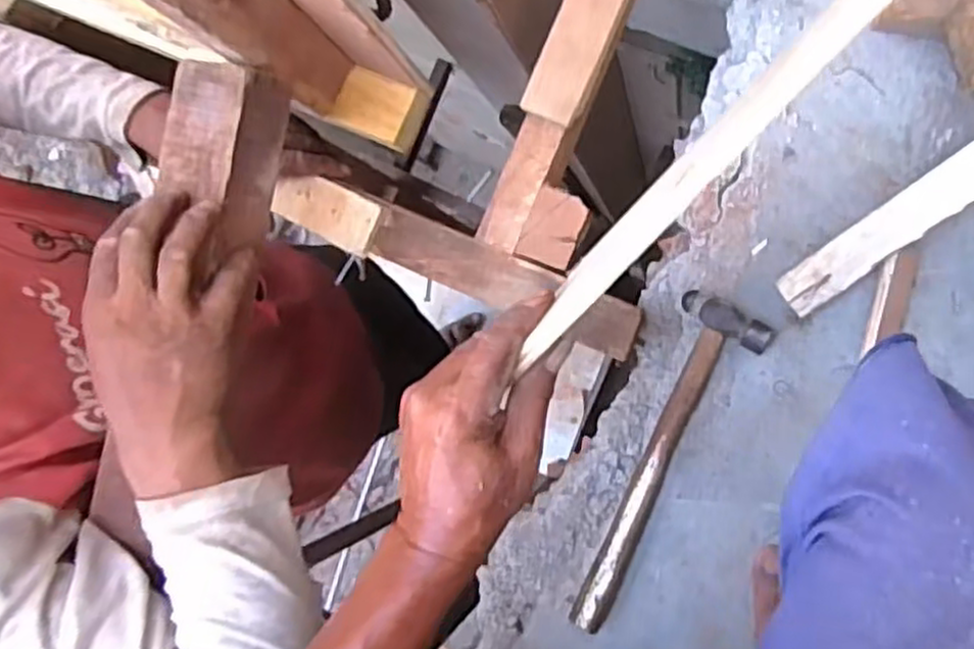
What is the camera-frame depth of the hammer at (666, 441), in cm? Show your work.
Edge pixels: (753, 317), (571, 620)
Real span across the view ≈ 29.7 cm
Span in pixels = sqrt((753 - 571)^2 + (620 - 317)^2) = 353 px
Focal length ≈ 750 px
Distance from the camera = focal length * real span / span in pixels = 750 * 29.7 / 353 = 63.1 cm
